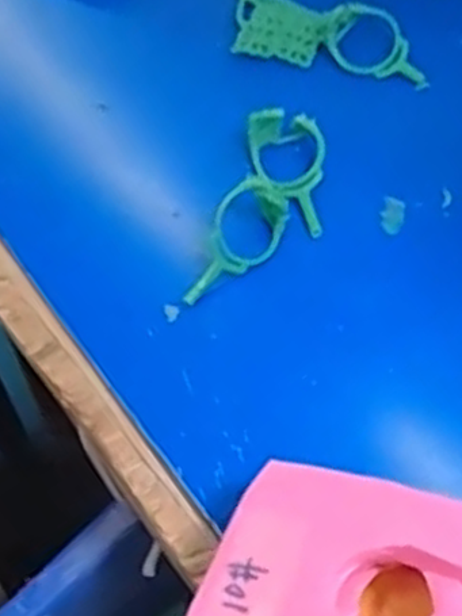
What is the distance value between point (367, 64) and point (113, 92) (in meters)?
0.084

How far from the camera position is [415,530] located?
7.15 inches

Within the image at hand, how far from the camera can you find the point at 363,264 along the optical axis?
0.276m

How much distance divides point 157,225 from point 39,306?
43 millimetres

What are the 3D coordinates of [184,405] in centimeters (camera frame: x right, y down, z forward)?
(-1.2, 2.6, 24.8)

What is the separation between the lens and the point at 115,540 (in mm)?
296

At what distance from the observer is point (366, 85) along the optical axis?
0.321 m

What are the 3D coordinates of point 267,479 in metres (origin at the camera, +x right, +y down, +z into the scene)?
(0.008, 0.038, 0.202)

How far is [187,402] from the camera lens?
0.814ft

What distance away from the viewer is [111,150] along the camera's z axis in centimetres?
30.6

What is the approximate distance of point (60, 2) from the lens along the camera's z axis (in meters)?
0.349

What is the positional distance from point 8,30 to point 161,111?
0.069m

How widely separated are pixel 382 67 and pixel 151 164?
8.4 centimetres

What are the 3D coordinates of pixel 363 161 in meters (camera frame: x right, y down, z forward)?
(0.041, -0.043, 0.297)

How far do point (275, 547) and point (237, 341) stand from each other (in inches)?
3.14

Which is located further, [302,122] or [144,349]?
[302,122]

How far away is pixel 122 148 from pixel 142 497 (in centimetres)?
12.1

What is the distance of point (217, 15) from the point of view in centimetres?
34.1

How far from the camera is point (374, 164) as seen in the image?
29.6cm
